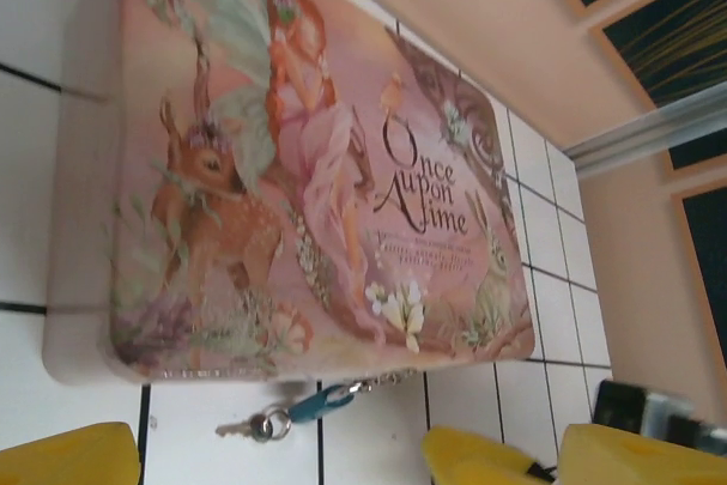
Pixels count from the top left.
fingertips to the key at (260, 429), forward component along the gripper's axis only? For the fingertips to be even with the key at (260, 429), the arm must advance 11.1 cm.
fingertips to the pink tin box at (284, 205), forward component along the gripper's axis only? For the fingertips to be even with the pink tin box at (284, 205), the arm must advance 9.7 cm.
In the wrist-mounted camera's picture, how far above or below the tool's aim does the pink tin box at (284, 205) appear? To bring the jaws onto the pink tin box at (284, 205) vertically in the wrist view, the gripper should travel 1.8 cm up.
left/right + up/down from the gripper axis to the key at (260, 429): In the end effector's frame, pointing the fingers straight at the key at (260, 429) calls for a shift of 4.3 cm left and 10.6 cm down.
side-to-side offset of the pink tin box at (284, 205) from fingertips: The side-to-side move that centers the gripper on the pink tin box at (284, 205) is 2.3 cm left.
